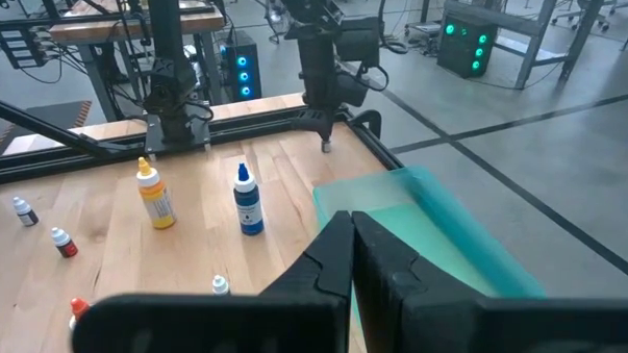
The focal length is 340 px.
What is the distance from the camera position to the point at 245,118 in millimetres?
768

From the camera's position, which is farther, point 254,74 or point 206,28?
point 254,74

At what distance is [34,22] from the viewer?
1600 mm

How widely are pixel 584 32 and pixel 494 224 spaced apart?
2781mm

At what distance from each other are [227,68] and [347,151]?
2312mm

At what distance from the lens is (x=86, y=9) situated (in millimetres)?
1799

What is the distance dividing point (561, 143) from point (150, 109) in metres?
2.714

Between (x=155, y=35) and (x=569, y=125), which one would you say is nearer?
(x=155, y=35)

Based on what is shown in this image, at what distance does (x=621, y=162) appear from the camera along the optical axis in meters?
2.146

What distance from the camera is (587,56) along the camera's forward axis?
3.821 m

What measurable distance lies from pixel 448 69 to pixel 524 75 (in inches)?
29.77

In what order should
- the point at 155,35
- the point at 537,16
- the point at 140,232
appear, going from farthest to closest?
1. the point at 537,16
2. the point at 155,35
3. the point at 140,232

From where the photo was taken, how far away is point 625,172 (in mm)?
2063

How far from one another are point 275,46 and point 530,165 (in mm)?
3329

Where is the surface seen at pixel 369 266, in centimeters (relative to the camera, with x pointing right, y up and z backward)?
(1.4, -2.3, -8.6)

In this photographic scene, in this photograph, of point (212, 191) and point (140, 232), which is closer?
point (140, 232)

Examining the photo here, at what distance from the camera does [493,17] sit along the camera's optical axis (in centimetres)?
326.3

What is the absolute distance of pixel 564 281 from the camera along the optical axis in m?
1.438

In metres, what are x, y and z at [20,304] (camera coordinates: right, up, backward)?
(-0.361, -0.158, -0.419)

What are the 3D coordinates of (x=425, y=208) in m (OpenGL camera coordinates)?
(0.178, -0.051, -0.534)

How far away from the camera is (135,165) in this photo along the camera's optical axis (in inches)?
26.01

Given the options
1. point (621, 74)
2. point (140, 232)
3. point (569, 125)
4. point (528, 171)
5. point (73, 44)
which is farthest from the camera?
point (621, 74)

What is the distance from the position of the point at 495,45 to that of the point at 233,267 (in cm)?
412.3
